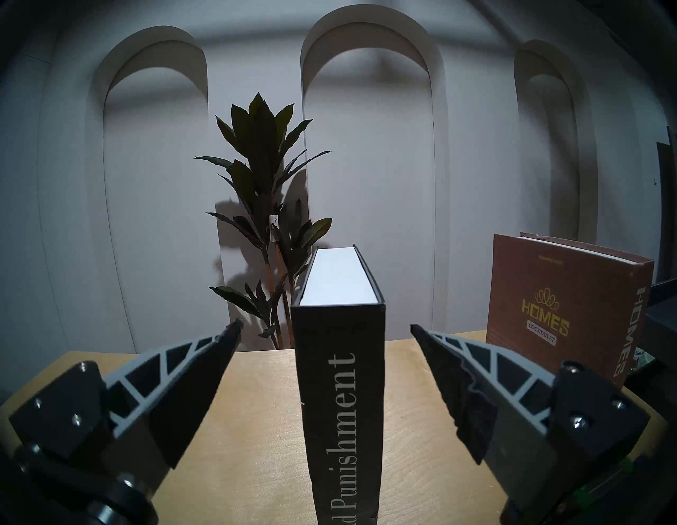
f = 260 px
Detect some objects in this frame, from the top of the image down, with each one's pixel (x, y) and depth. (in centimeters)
- green potted plant: [285, 243], 127.3 cm
- black book: [338, 310], 10.4 cm

